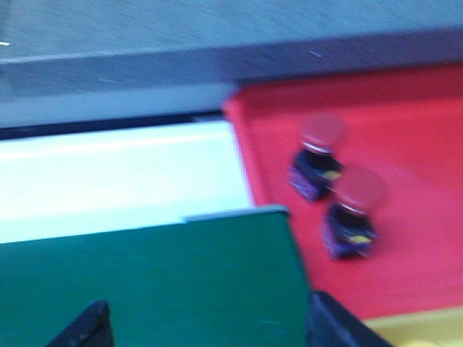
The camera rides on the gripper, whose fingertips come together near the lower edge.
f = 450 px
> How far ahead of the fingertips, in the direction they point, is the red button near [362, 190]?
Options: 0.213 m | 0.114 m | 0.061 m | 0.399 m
0.213 m
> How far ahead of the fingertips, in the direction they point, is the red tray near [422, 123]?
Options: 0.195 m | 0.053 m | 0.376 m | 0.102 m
0.376 m
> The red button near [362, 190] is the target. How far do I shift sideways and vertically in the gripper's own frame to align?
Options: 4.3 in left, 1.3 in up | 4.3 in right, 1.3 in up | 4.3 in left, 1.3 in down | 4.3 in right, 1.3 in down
4.3 in right, 1.3 in down
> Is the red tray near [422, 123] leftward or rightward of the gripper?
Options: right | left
right
